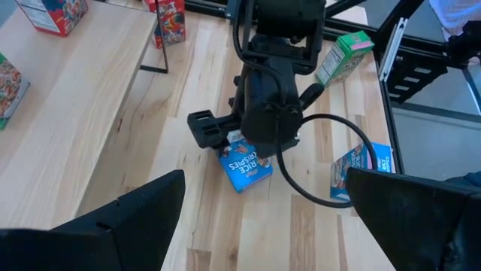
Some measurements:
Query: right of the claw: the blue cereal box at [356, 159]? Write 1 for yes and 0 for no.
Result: 1
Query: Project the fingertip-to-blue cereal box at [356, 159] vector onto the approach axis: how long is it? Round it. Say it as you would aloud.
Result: Twenty-eight centimetres
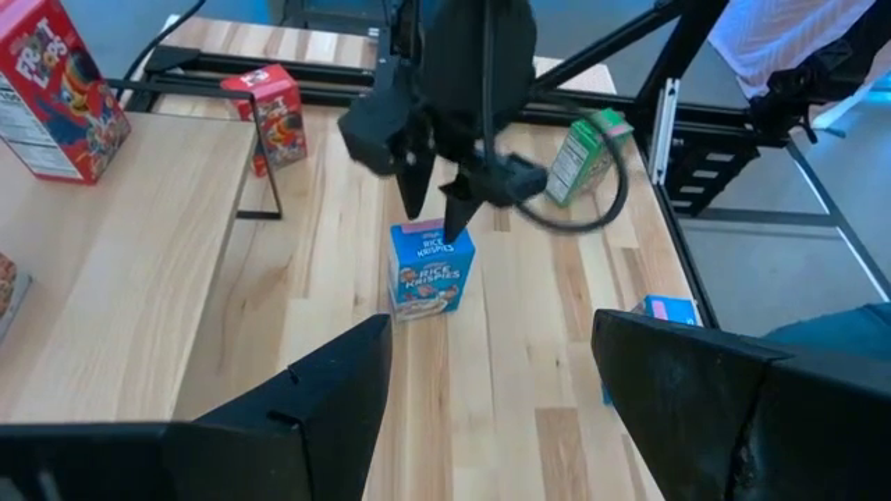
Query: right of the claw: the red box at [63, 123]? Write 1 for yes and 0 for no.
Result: 0
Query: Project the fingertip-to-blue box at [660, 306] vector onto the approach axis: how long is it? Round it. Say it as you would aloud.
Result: Twenty-eight centimetres
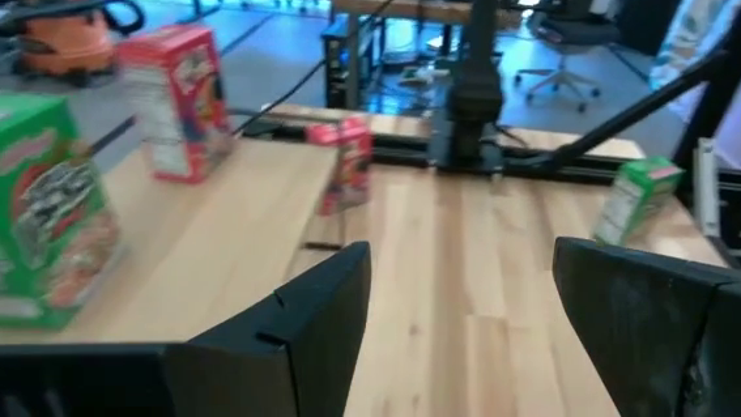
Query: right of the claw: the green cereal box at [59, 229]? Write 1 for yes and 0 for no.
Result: 0
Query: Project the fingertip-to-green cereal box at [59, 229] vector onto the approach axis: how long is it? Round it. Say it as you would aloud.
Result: Twelve centimetres
